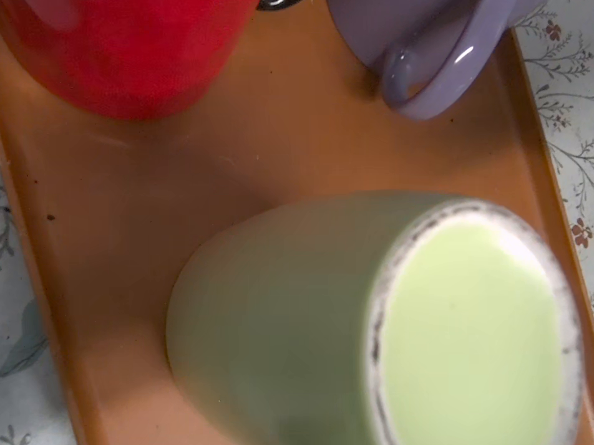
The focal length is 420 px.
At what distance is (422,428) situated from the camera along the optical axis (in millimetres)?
75

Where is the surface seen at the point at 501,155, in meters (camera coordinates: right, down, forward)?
(0.115, -0.035, 0.259)

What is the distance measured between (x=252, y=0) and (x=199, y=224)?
7.7 cm

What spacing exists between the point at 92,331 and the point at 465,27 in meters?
0.168

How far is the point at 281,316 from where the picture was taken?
0.089 m

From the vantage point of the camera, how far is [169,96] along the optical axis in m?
0.149

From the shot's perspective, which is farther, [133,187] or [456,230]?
[133,187]

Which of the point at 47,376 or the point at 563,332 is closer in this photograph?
the point at 563,332

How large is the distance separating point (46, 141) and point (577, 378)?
0.167 metres

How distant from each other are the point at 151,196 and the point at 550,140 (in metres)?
0.254

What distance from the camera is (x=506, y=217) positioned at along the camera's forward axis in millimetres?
90

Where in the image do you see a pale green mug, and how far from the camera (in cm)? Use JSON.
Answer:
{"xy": [297, 341], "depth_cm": 8.4}

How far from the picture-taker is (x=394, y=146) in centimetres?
22.1

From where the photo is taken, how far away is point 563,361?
0.095m

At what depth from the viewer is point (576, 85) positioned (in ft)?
1.021

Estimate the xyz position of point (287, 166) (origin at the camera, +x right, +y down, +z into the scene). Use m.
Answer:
(-0.006, -0.022, 0.189)

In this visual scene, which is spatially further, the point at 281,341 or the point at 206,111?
the point at 206,111

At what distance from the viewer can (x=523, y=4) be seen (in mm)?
181
